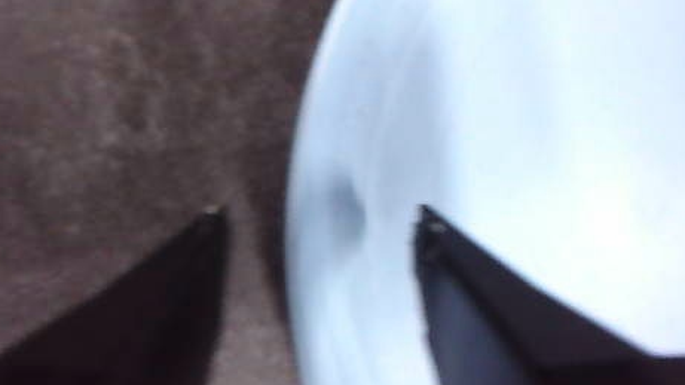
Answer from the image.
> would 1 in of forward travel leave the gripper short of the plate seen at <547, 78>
Yes.
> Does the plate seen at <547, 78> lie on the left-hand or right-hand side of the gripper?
right
